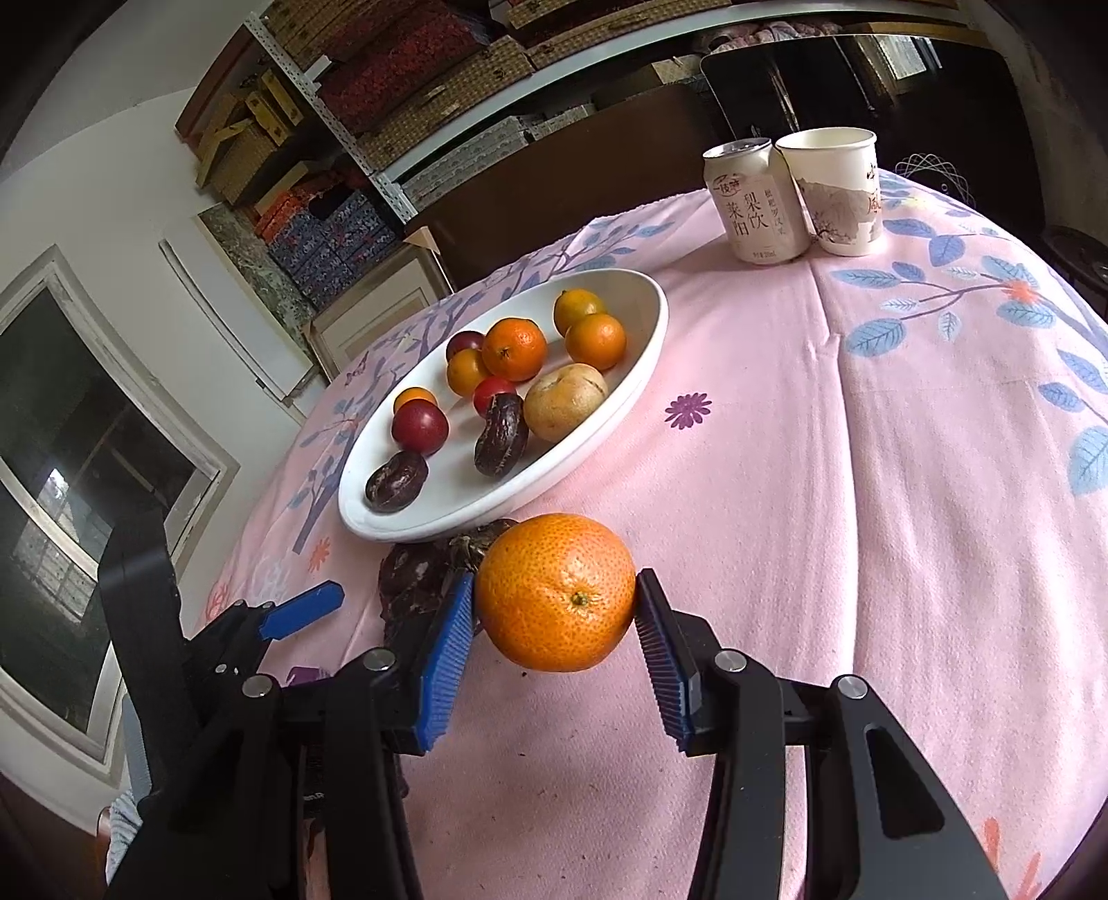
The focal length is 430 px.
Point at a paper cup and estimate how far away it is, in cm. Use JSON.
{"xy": [832, 163], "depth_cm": 16.4}
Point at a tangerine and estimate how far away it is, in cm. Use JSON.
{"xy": [555, 579], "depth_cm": 10.7}
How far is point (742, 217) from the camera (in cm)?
23.7
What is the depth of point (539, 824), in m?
0.115
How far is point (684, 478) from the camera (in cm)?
18.5
